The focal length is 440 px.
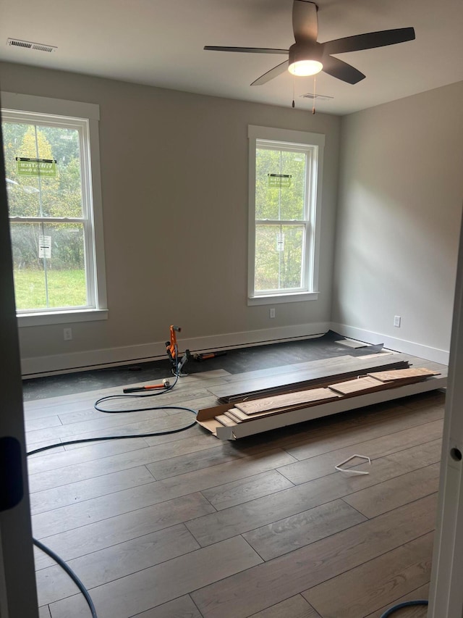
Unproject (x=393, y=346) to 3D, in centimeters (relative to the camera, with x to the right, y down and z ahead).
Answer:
(194, 45, 519)

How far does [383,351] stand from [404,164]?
212 centimetres

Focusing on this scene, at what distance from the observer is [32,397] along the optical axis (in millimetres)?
3664

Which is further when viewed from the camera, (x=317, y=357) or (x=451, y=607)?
(x=317, y=357)

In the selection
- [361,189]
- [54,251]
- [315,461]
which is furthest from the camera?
[361,189]

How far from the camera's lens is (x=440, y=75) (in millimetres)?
4062

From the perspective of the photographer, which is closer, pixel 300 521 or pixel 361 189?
pixel 300 521

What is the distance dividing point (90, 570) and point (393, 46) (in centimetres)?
398

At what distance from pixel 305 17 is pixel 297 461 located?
2.83 m

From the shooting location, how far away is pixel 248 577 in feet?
5.82

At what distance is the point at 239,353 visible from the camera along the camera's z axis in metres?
5.08

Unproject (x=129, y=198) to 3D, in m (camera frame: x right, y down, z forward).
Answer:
(-1.05, -1.14, 4.50)

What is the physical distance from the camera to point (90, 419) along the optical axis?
3.24m

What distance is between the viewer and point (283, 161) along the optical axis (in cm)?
544

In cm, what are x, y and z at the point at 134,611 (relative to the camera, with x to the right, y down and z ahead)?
(-36, 112, 161)

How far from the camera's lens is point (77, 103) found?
13.5ft

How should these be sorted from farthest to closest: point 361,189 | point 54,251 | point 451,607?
point 361,189 → point 54,251 → point 451,607

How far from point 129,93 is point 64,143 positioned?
83 centimetres

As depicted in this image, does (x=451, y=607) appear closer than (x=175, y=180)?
Yes

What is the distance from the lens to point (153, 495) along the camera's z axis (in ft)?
7.62

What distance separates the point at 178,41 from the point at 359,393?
3.07m

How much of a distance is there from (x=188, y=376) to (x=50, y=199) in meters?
2.16

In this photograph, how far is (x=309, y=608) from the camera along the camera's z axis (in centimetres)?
163
